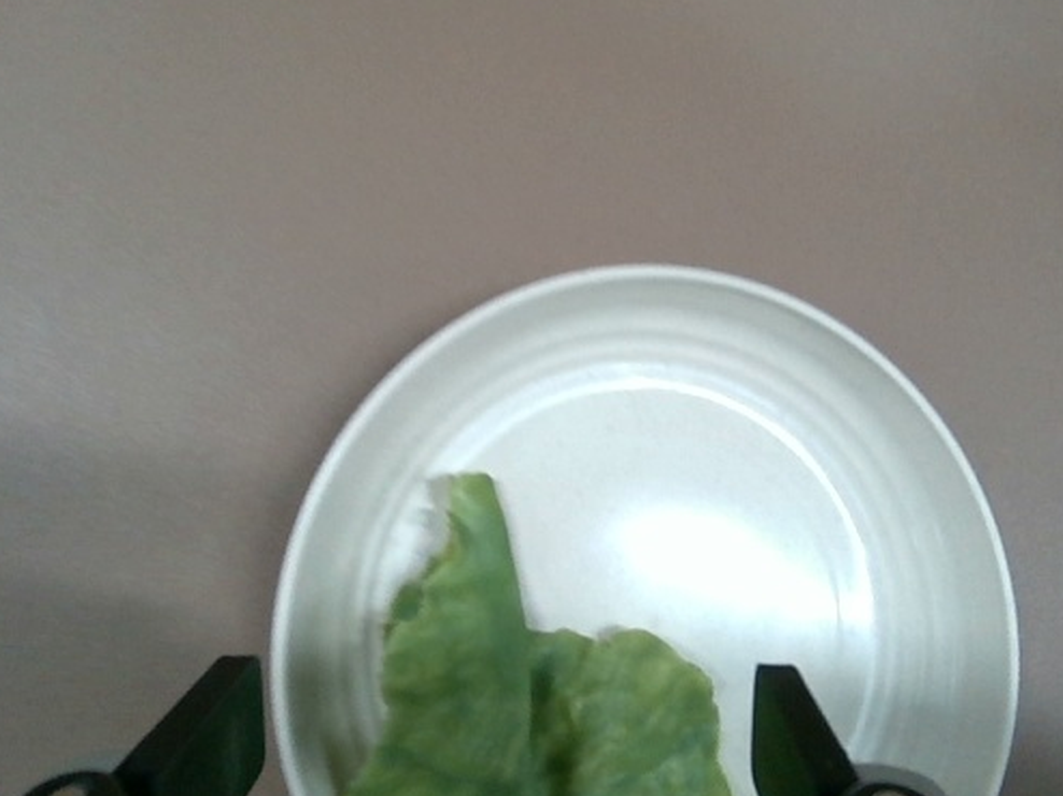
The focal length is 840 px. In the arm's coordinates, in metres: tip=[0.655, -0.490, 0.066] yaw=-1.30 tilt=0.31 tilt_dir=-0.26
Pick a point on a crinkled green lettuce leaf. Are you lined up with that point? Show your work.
Crinkled green lettuce leaf: pixel (536, 745)
Going straight down, the gripper lands at: (491, 667)
Error right in the image ~ 0.013 m
Error up in the image ~ -0.021 m
Image right, in the arm's axes = (cos(yaw), sin(yaw)) = (cos(-1.30), sin(-1.30)) = (0.267, -0.964)
Image up, in the arm's axes = (-sin(yaw), cos(yaw)) = (0.964, 0.267)
Move = error right * image right + error up * image up = 0.013 * (0.267, -0.964) + (-0.021) * (0.964, 0.267) = (-0.017, -0.018) m
Target = tip + move = (0.655, -0.490) + (-0.017, -0.018) = (0.638, -0.508) m
Distance to move = sqrt((-0.017)**2 + (-0.018)**2) = 0.025 m
Lined up (within 0.02 m)? 0.025 >= 0.02, so no
